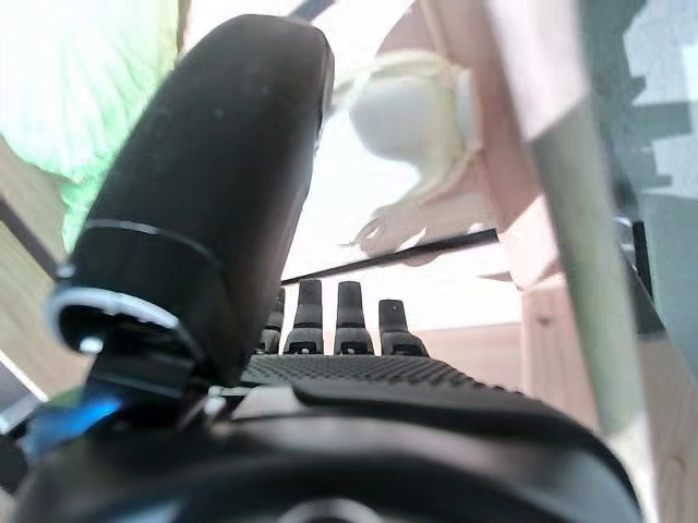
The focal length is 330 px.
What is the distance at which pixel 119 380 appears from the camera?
4.9cm

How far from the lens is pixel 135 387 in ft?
0.159

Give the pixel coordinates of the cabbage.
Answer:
(87, 87)

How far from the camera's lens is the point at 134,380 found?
1.92 inches
